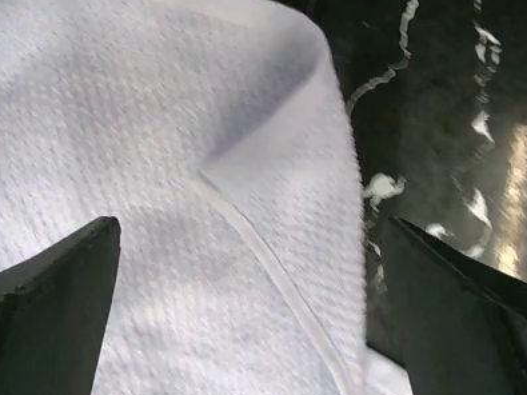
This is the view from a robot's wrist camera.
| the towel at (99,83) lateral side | left |
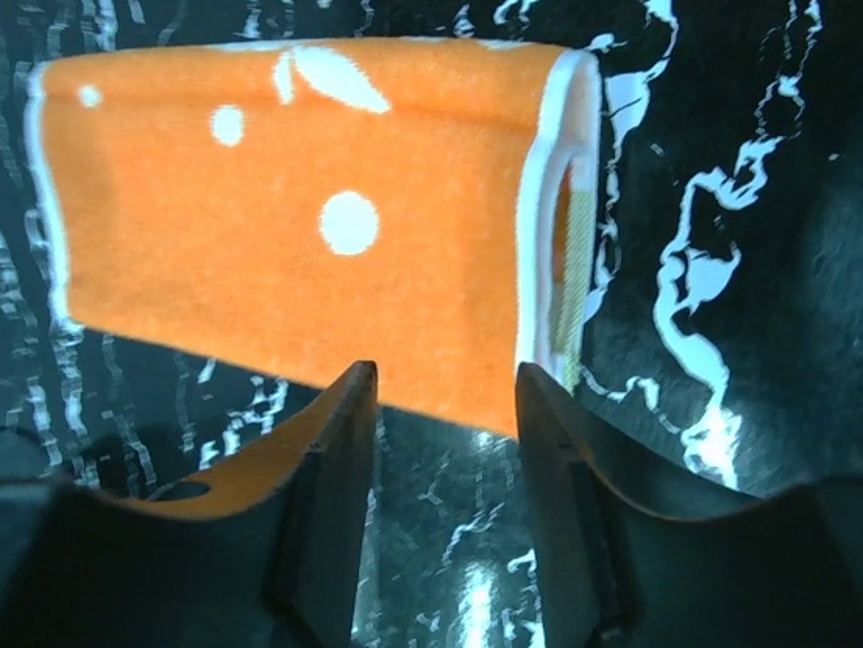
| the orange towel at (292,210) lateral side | left |
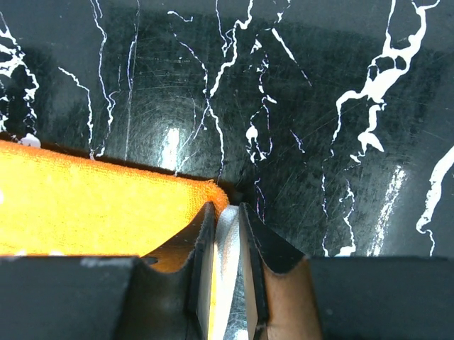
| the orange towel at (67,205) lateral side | left |
